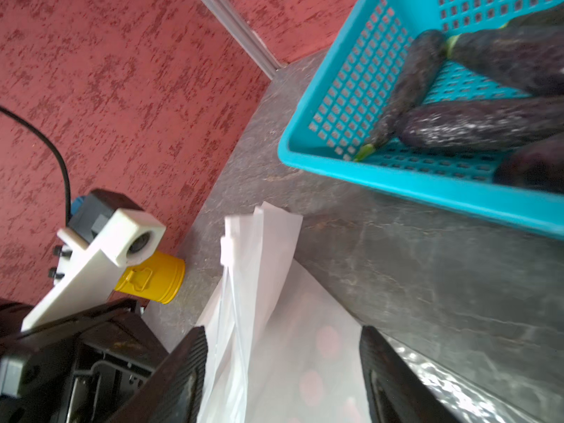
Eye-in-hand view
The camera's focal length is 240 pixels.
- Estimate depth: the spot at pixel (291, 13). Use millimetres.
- Roughly 521 millimetres from the viewpoint.
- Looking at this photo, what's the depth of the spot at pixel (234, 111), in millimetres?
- I'd say 674 millimetres.
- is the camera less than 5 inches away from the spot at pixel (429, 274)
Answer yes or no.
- No
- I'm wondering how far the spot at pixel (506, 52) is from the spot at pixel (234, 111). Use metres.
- Roughly 0.596 metres.
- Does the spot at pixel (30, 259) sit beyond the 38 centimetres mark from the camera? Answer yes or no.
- Yes
